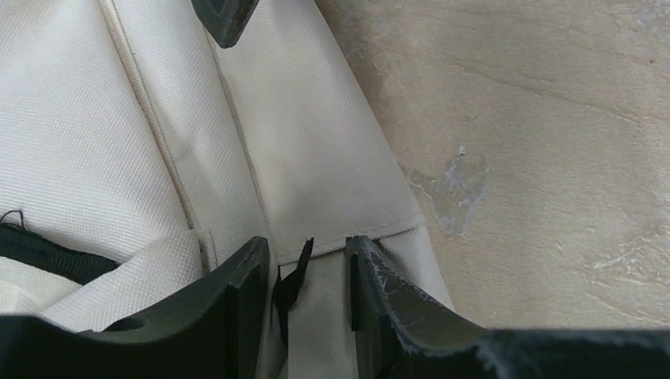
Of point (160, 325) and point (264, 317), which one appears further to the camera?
point (264, 317)

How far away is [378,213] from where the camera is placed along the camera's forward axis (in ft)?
0.468

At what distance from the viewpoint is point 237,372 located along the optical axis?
0.093m

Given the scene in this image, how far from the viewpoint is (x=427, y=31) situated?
0.189 meters

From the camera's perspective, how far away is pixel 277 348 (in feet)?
0.457

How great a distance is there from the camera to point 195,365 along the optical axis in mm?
64

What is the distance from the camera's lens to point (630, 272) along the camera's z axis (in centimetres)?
14.7

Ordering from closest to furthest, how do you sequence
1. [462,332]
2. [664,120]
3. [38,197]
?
1. [462,332]
2. [38,197]
3. [664,120]

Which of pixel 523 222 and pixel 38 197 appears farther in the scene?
pixel 523 222

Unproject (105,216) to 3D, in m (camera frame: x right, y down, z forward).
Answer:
(-0.067, 0.008, 0.123)

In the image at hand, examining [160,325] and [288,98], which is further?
[288,98]

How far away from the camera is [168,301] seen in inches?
3.48

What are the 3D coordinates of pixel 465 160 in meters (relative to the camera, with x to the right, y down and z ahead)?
(0.053, -0.012, 0.173)

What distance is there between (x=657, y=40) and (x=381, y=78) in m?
0.107

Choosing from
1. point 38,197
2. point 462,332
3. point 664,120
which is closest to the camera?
point 462,332

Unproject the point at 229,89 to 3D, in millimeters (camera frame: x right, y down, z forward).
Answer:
(-40, -38, 160)

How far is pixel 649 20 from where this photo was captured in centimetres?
15.8

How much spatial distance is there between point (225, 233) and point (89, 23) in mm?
94

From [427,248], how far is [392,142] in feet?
0.200

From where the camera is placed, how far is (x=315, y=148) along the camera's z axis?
5.85 inches

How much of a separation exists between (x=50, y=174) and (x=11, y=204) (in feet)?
0.053

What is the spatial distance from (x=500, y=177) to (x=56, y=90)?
16.3 cm
